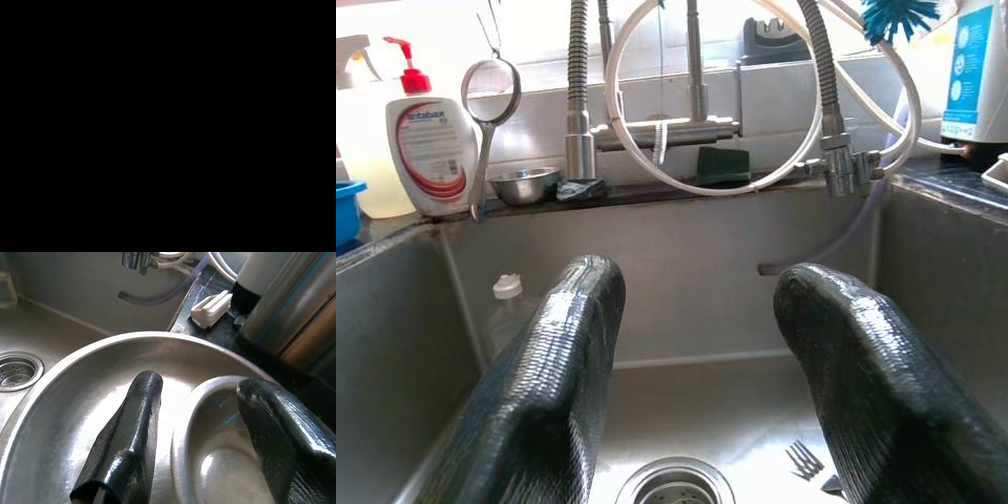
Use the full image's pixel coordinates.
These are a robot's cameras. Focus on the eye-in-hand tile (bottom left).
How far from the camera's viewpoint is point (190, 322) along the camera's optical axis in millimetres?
259

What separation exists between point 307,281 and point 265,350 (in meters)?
0.078

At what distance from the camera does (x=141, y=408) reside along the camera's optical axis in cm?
6.9

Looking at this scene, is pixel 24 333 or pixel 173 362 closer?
pixel 173 362

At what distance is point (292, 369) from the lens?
0.242 metres

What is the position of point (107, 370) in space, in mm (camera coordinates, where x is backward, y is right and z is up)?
(-151, -43, 3)

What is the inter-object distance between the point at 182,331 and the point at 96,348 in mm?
129

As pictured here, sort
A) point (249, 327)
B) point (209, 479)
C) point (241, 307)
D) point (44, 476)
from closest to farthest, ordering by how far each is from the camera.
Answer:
point (44, 476) < point (209, 479) < point (249, 327) < point (241, 307)

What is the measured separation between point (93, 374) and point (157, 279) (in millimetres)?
329

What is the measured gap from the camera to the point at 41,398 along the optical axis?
0.348ft

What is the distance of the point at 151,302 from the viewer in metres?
0.446

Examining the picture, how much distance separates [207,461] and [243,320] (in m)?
0.216

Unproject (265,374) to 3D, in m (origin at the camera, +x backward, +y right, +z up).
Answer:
(-0.180, 0.084, 0.001)

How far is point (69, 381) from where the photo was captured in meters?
0.123

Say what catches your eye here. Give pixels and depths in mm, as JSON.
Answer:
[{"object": "smaller steel bowl", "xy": [220, 461], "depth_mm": 137}]

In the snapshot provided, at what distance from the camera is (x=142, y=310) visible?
0.468 metres

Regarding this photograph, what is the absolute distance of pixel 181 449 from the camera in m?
0.095

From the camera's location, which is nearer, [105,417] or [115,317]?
[105,417]
